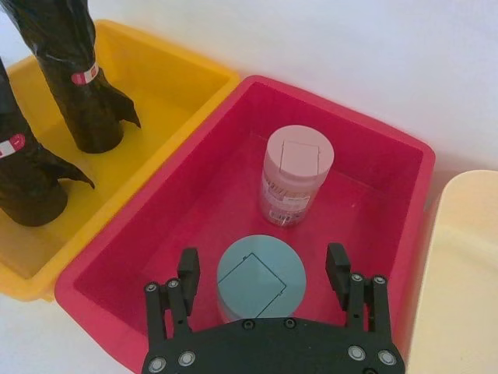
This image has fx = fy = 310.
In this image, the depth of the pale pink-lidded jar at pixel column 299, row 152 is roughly 0.223m.
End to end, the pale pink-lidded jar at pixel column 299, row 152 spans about 0.087m.
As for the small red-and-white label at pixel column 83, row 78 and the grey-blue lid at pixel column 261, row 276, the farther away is the small red-and-white label.
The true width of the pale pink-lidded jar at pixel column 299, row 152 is 0.045m.
